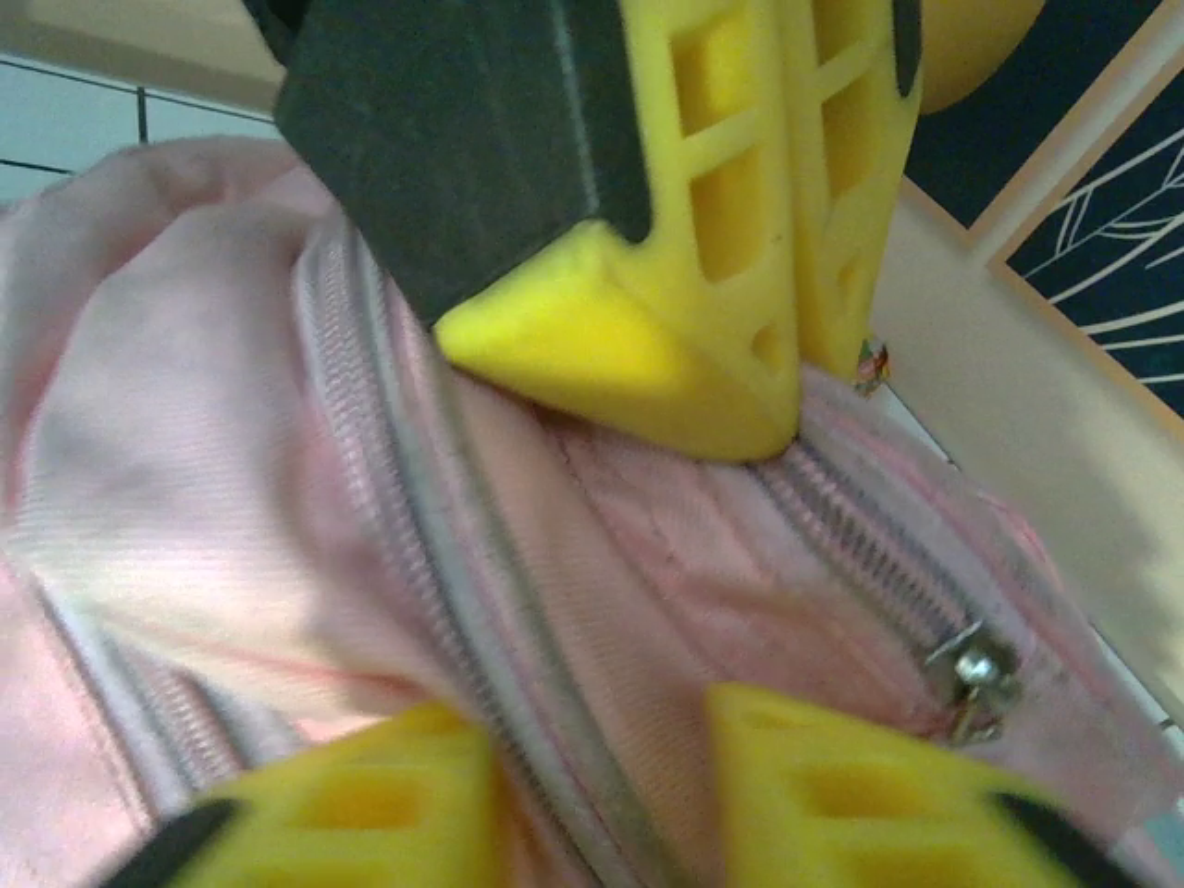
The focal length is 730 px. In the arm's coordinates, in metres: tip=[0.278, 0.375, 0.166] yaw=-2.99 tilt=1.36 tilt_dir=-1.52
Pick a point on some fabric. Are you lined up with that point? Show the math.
Fabric: pixel (609, 613)
Going straight down, the gripper lands at: (607, 721)
Offset right in the picture: about -0.009 m
Offset up in the picture: about 0.002 m
Picture right, in the arm's axes = (cos(yaw), sin(yaw)) = (cos(-2.99), sin(-2.99)) = (-0.989, -0.151)
Picture up, in the arm's axes = (-sin(yaw), cos(yaw)) = (0.151, -0.989)
Move = offset right * picture right + offset up * picture up = -0.009 * (-0.989, -0.151) + 0.002 * (0.151, -0.989) = (0.009, -0.001) m
Target = tip + move = (0.278, 0.375) + (0.009, -0.001) = (0.287, 0.374) m
Length of the move = sqrt(0.009^2 + (-0.001)^2) = 0.009 m
Lined up (within 0.02 m)? 0.009 < 0.02, so yes
